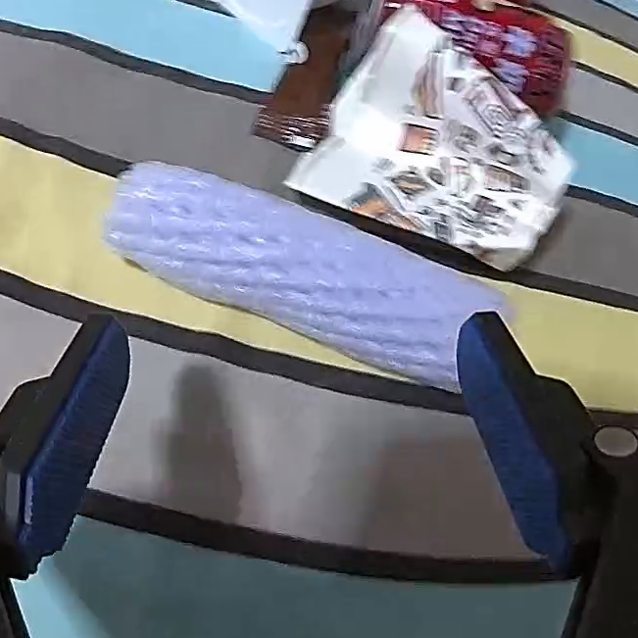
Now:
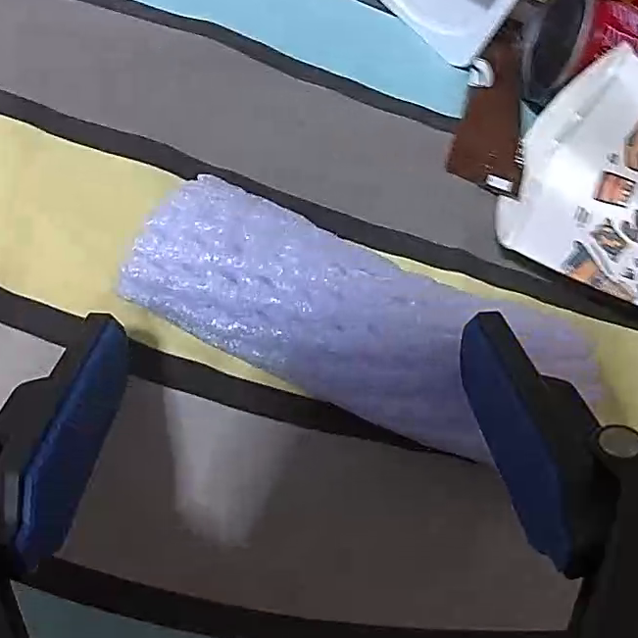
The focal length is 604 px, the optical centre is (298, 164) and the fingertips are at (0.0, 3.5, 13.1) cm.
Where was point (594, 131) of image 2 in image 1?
[386, 87]
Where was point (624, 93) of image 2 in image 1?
[404, 47]
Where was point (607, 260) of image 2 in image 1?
[401, 199]
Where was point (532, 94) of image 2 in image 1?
[351, 68]
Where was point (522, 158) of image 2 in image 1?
[328, 120]
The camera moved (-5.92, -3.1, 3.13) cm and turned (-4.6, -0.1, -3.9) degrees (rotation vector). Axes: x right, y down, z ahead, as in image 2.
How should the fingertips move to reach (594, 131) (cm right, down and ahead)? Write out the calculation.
Same point in image 1: (386, 87)
Lens distortion: too large to triangulate
Estimated depth: about 16.6 cm
Right of the camera: about 8.9 cm
Down from the camera: about -1.0 cm
From the fingertips = (right, down, depth) - fingertips = (8.9, -1.0, 16.6) - (0.0, 3.5, 13.1) = (8.9, -4.5, 3.5) cm
If I closed now, would that point be between the fingertips? no
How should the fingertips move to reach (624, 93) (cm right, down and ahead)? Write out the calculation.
Same point in image 1: (404, 47)
Lens distortion: too large to triangulate
Estimated depth: about 16.2 cm
Right of the camera: about 9.8 cm
Down from the camera: about -2.1 cm
From the fingertips = (right, down, depth) - fingertips = (9.8, -2.1, 16.2) - (0.0, 3.5, 13.1) = (9.8, -5.6, 3.1) cm
If I closed now, would that point be between the fingertips? no
